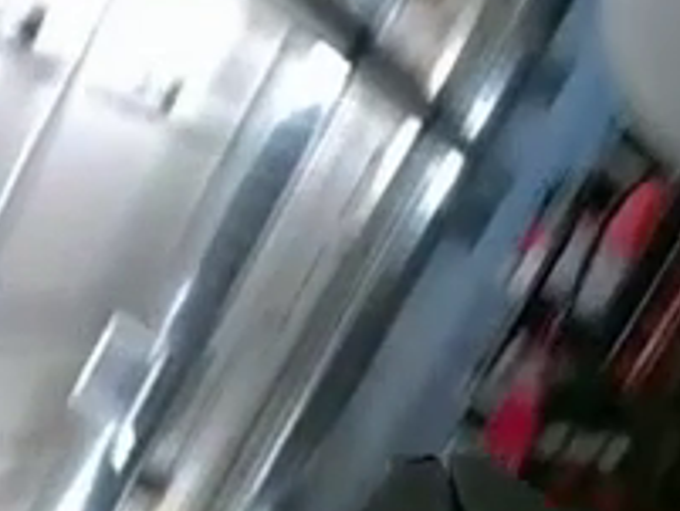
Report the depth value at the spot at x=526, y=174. approximately 203.1 inches
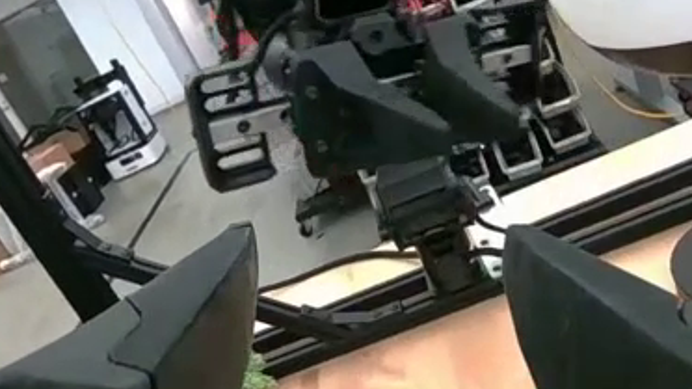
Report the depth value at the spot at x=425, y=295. approximately 26.4 inches
